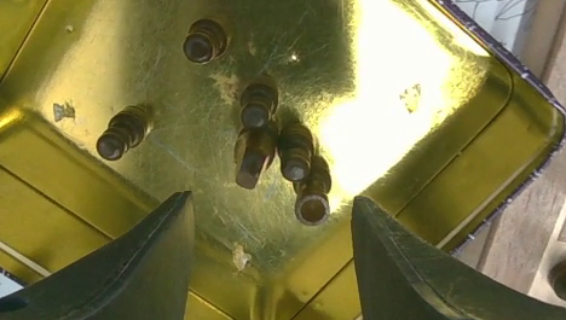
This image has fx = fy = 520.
- How long would a straight line from the gold tray at (x=10, y=196) to the spot at pixel (x=549, y=76) be? Use a full sentence.
- The spot at pixel (x=549, y=76) lies at a distance from the gold tray at (x=10, y=196) of about 219mm.
- Guess how far the spot at pixel (x=531, y=230) is from the lens. Use a full sentence.
- Seen from the camera, the spot at pixel (x=531, y=230) lies at a depth of 206mm.
- Let me check the distance from the spot at pixel (x=531, y=230) to the spot at pixel (x=440, y=310). Use a full sentence.
- The distance separating the spot at pixel (x=531, y=230) and the spot at pixel (x=440, y=310) is roughly 157mm.
